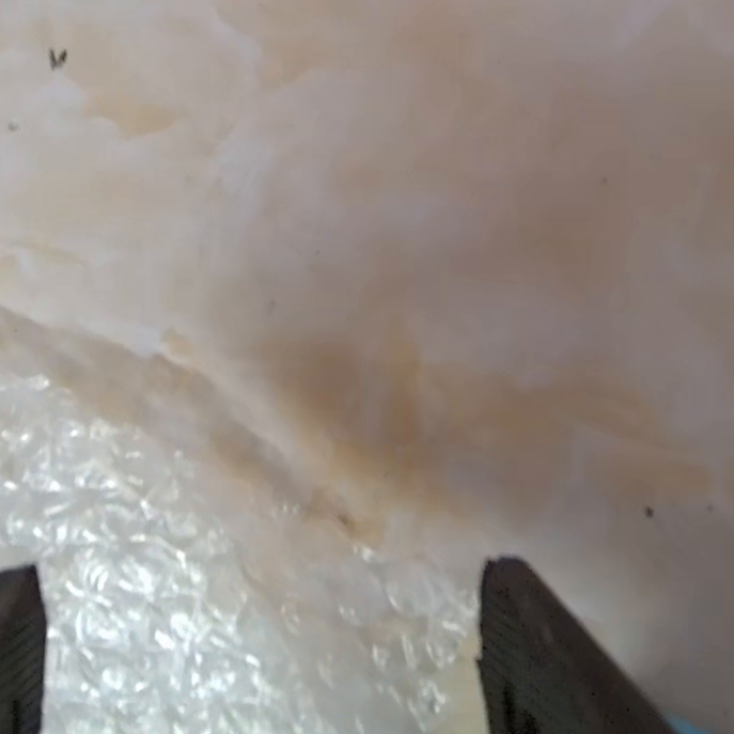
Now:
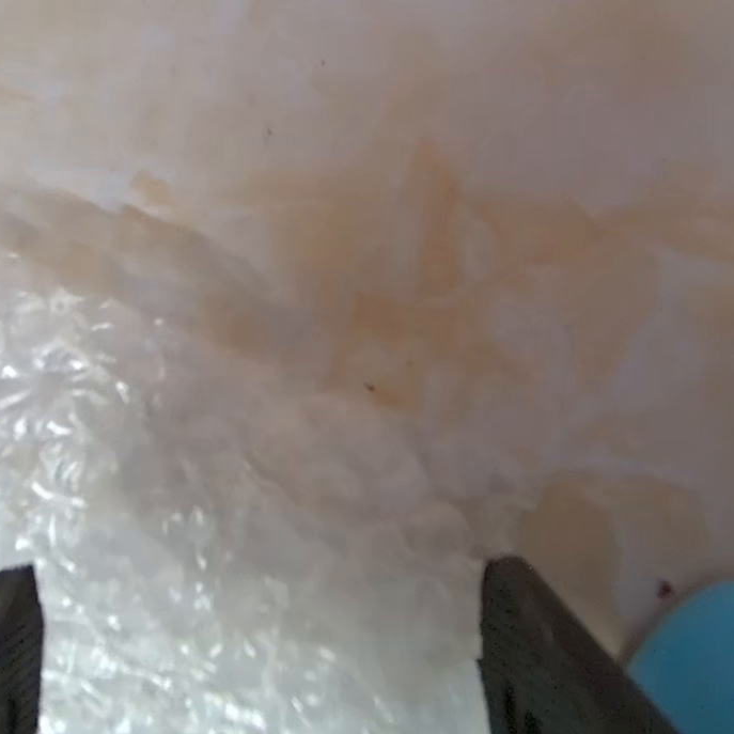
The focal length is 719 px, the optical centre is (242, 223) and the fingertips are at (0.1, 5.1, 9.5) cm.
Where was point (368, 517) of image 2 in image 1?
[337, 627]
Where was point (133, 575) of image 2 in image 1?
[140, 665]
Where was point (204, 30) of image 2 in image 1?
[226, 221]
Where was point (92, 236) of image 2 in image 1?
[127, 376]
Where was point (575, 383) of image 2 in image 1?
[506, 525]
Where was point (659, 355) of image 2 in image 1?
[573, 507]
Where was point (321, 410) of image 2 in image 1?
[302, 535]
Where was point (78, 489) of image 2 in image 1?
[103, 589]
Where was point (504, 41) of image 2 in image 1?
[457, 249]
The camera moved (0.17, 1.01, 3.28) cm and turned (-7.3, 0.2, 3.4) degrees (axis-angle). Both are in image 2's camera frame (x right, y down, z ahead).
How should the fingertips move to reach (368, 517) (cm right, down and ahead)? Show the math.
In image 1: (337, 627)
Lens distortion: small, but non-square pixels can throw off triangulation
Depth by eye ≈ 11.2 cm
Right of the camera ≈ 2.0 cm
Down from the camera ≈ 4.3 cm
Offset = (right, down, depth) - fingertips = (2.0, 4.3, 11.2) - (0.1, 5.1, 9.5) = (1.9, -0.8, 1.7) cm
Between the fingers? no
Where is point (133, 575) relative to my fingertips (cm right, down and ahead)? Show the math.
In image 1: (140, 665)
Lens distortion: small
With the camera's turn undone = (140, 665) rotated by (7.3, -0.2, -3.4) degrees = (166, 552)
Disparity in x = 166 - 133 = 33 px
Pixels from centre = 166 - 242 = -76 px
Depth = (focal length * move right - pixels from centre * move ahead) / disparity = (719 * 0.17 - (-76) * 3.28) / 33 = (122.23 - (-249.28)) / 33 = 371.51 / 33 = 11.3 cm
Right of the camera ≈ -1.7 cm
Down from the camera ≈ 5.1 cm
Offset = (right, down, depth) - fingertips = (-1.7, 5.1, 11.3) - (0.1, 5.1, 9.5) = (-1.8, 0.0, 1.8) cm
Between the fingers? maybe
